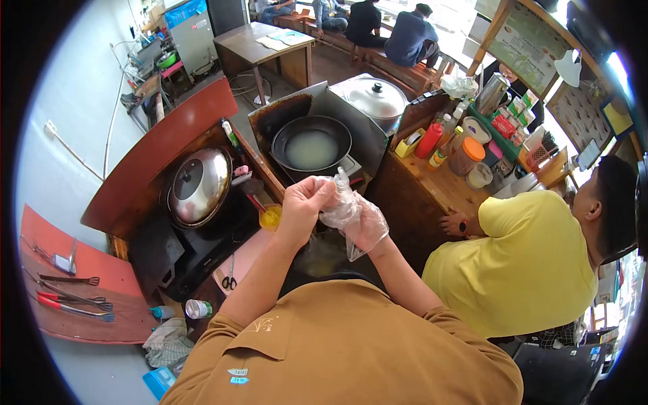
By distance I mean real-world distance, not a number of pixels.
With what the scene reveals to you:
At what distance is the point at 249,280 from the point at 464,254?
595 millimetres

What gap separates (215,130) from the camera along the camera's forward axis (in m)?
0.719

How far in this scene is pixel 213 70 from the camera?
229.7cm

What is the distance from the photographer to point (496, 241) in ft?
1.332

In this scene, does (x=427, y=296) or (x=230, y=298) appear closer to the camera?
(x=230, y=298)

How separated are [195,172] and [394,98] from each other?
0.961 meters

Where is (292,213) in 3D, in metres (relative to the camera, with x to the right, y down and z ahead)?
(-0.066, 0.007, 0.323)

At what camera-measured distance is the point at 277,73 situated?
2.234 m

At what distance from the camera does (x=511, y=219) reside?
346 mm

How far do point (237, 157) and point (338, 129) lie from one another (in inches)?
17.35

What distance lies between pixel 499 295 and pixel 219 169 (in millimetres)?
960

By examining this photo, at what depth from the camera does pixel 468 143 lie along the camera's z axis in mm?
779

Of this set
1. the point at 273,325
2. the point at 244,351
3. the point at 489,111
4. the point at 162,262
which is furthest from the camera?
the point at 489,111

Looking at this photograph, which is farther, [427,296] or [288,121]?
[288,121]

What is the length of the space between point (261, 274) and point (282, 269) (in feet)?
0.129

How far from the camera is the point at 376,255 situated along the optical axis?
40.7 centimetres

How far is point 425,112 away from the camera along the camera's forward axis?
834 mm

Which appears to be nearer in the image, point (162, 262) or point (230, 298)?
point (230, 298)

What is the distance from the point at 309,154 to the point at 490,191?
0.925 metres

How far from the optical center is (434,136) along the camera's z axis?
2.615 ft

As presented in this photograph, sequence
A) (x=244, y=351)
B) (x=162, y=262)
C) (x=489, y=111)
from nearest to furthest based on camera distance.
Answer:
(x=244, y=351) → (x=162, y=262) → (x=489, y=111)

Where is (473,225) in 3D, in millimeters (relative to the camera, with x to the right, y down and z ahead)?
(554, 67, 697)

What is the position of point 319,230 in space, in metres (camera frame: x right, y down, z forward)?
(-0.085, 0.124, 1.180)
